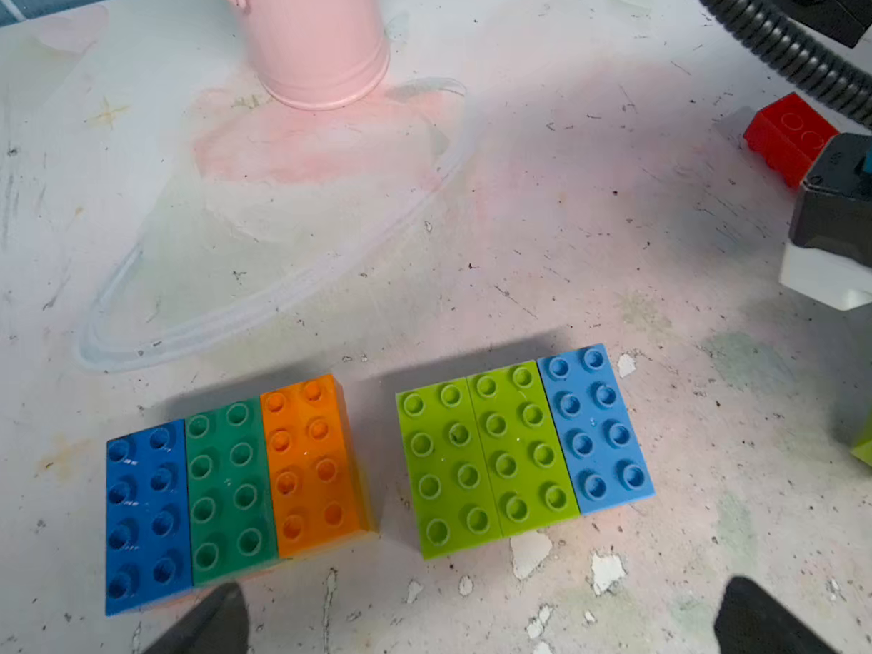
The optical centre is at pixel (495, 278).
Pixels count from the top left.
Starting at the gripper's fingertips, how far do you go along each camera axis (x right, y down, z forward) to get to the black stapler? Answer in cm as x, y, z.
25.0, -25.0, 23.7
